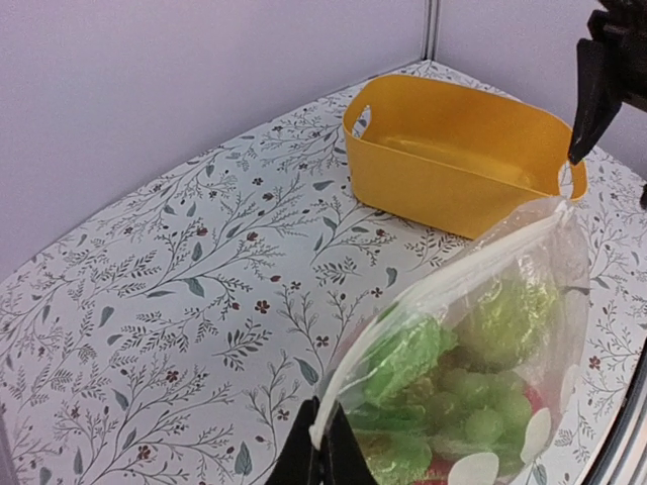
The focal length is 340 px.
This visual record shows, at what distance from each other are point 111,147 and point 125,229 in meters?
0.13

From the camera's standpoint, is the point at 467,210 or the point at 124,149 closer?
the point at 467,210

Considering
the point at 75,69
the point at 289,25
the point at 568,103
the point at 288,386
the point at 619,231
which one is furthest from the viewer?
the point at 568,103

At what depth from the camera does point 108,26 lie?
349mm

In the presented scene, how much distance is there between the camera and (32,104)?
333 millimetres

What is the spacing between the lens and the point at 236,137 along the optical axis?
0.59 m

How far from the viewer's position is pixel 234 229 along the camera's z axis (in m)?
0.45

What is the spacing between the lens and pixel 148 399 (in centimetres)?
30.9

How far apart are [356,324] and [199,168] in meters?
0.37

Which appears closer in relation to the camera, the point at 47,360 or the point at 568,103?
the point at 47,360

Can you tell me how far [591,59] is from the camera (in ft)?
0.47

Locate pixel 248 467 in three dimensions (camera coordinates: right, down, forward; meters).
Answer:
(-0.067, 0.212, 0.266)

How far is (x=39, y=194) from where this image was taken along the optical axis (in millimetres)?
408

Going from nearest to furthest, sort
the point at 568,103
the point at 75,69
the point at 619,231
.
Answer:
the point at 75,69 < the point at 619,231 < the point at 568,103

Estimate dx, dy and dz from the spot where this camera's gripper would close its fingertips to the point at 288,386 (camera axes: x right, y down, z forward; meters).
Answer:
(-0.032, 0.094, 0.224)

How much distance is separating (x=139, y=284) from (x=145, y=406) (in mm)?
162

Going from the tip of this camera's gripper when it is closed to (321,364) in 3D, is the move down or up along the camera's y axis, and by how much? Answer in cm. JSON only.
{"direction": "down", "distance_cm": 7.5}

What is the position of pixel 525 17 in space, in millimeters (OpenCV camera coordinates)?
(460, -495, 570)

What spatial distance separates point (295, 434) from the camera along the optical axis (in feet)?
0.24

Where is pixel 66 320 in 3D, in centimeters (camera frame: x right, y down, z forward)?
(-34.3, 11.2, 37.0)

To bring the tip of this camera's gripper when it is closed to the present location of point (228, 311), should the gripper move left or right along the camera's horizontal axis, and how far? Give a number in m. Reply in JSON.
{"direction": "left", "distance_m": 0.103}

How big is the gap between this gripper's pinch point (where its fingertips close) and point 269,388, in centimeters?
24.8

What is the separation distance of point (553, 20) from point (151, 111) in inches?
32.15

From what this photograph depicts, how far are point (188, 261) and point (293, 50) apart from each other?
0.43 m

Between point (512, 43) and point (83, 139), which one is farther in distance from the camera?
point (512, 43)

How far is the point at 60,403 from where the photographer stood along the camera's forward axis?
29.7 cm

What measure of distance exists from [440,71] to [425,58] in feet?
0.39
